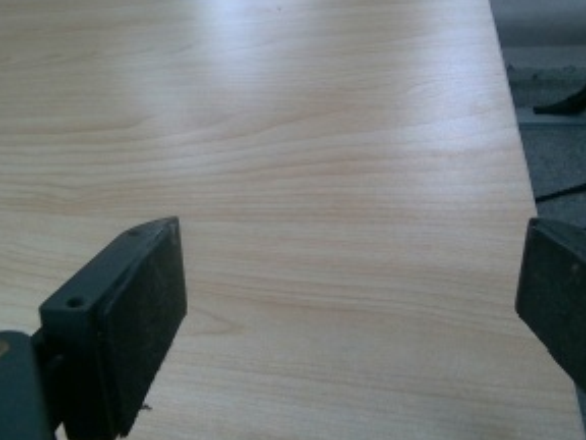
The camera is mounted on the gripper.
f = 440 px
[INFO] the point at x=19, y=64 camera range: 37.2 cm
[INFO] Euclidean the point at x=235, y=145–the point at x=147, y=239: 14.8 cm
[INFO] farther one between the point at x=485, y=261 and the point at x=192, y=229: the point at x=192, y=229
